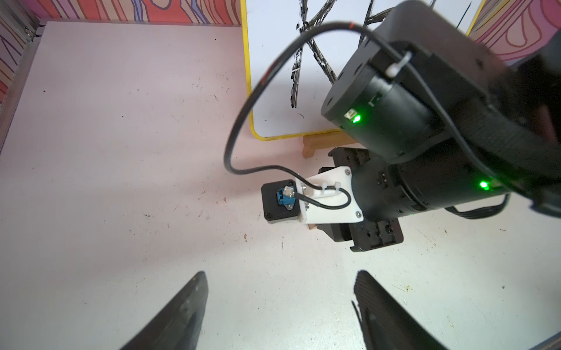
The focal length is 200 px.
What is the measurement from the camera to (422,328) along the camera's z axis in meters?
0.063

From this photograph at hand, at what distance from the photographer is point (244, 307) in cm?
25.9

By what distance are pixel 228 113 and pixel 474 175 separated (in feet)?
1.166

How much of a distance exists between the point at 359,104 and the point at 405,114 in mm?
27

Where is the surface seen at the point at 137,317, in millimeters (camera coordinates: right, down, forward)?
(-175, 165, 238)

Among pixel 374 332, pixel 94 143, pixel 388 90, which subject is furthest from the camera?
pixel 94 143

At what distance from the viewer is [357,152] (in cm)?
22.5

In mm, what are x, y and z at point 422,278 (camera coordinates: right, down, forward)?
(224, 158, 312)

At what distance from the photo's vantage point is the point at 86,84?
35.3cm

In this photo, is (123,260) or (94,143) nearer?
(123,260)

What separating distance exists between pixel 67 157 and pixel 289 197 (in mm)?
355

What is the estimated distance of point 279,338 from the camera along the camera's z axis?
0.252 m

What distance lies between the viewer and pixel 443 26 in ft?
0.354

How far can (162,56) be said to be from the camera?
408 millimetres

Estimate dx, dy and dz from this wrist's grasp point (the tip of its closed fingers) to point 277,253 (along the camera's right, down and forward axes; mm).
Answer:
(-7, 63, 197)

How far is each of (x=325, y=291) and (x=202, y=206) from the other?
21.5 centimetres

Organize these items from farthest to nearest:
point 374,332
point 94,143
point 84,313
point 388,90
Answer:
point 94,143, point 84,313, point 388,90, point 374,332

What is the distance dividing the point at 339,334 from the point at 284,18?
0.374 m

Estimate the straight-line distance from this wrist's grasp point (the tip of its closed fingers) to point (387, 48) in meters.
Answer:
0.125

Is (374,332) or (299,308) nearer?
(374,332)

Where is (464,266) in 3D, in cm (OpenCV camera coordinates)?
(30.8, 14.9, 33.1)

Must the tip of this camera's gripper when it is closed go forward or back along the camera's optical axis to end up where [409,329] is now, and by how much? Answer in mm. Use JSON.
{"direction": "back", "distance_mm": 33}

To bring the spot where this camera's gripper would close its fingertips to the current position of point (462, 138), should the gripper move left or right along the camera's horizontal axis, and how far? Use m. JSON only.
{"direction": "right", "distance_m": 0.102}

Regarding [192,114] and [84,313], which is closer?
[84,313]

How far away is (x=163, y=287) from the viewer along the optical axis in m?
0.254

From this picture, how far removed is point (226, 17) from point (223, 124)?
1.003ft

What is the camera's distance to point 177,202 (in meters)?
0.297
